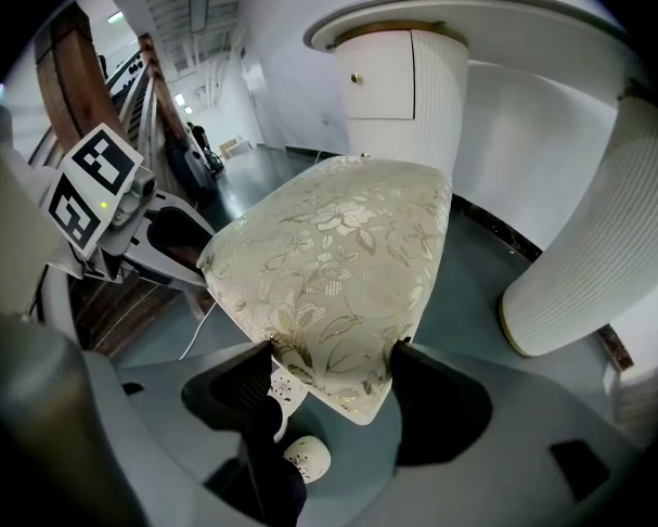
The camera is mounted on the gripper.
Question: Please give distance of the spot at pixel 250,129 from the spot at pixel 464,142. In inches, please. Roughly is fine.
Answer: I get 169 inches.

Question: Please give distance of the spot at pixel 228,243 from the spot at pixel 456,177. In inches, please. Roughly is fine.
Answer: I get 38 inches.

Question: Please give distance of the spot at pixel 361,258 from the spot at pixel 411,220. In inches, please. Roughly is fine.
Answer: I get 2 inches.

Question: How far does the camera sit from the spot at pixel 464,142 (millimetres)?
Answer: Maybe 501 millimetres.

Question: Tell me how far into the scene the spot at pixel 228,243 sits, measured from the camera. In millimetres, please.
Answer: Its depth is about 164 millimetres.

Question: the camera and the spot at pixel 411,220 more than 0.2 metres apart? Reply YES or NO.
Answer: NO.

